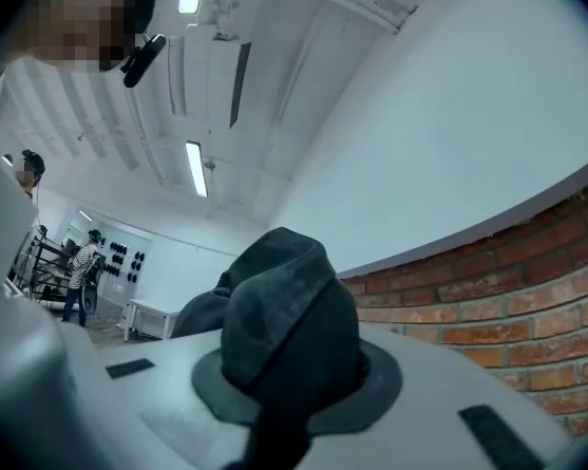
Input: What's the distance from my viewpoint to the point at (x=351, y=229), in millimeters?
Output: Estimated at 648 mm.
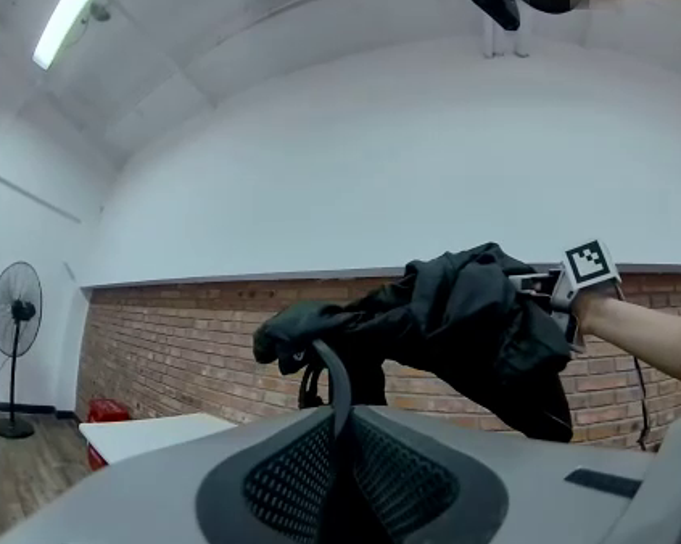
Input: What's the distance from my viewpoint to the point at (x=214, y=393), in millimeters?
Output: Estimated at 1007 mm.
